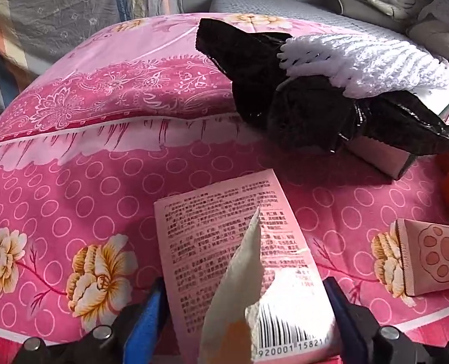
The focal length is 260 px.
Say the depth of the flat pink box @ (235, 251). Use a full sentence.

The depth of the flat pink box @ (235, 251) is 9.7 cm.

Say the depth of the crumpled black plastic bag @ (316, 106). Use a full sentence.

The depth of the crumpled black plastic bag @ (316, 106) is 13.6 cm.

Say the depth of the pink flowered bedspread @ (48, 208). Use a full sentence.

The depth of the pink flowered bedspread @ (48, 208) is 14.8 cm.

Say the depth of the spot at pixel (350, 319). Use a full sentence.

The depth of the spot at pixel (350, 319) is 7.1 cm.

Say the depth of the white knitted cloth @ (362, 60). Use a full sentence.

The depth of the white knitted cloth @ (362, 60) is 10.7 cm.

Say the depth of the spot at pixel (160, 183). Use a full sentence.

The depth of the spot at pixel (160, 183) is 16.0 cm.

